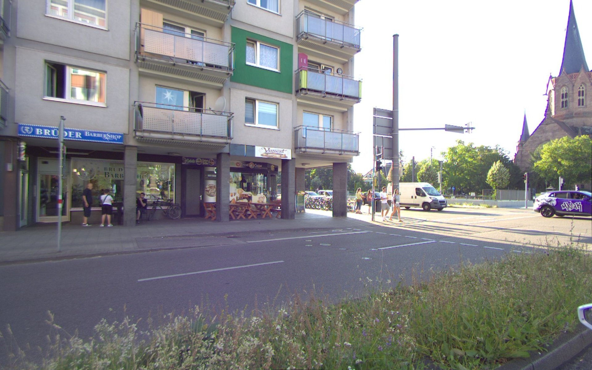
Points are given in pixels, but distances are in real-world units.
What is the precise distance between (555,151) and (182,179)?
84.4 m

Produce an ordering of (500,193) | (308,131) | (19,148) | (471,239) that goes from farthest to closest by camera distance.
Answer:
(500,193) → (308,131) → (19,148) → (471,239)

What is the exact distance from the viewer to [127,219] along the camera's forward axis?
12.0 meters

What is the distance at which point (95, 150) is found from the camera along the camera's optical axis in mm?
13549

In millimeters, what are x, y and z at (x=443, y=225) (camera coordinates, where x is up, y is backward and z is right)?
(-1646, -13461, 6433)

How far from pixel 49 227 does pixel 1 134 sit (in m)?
3.32

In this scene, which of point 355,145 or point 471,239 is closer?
point 471,239

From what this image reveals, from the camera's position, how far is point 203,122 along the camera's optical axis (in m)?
12.5

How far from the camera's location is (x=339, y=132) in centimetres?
1626

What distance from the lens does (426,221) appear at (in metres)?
15.6

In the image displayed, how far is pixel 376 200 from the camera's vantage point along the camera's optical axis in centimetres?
1633

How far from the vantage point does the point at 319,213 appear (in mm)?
18109

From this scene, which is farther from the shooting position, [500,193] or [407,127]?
[500,193]

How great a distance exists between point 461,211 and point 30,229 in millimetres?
24040

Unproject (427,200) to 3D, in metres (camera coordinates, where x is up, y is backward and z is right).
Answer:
(-1.10, -26.01, 11.06)

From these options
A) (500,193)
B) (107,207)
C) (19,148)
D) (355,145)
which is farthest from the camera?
(500,193)

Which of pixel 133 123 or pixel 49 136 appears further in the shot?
pixel 133 123

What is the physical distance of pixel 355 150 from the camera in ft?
55.1

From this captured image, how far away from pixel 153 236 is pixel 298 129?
9.45m

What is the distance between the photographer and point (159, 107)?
38.7ft

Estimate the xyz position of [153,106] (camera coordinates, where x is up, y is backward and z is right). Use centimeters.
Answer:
(297, -1166, -558)

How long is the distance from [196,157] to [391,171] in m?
12.2

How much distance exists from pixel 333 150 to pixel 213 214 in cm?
692
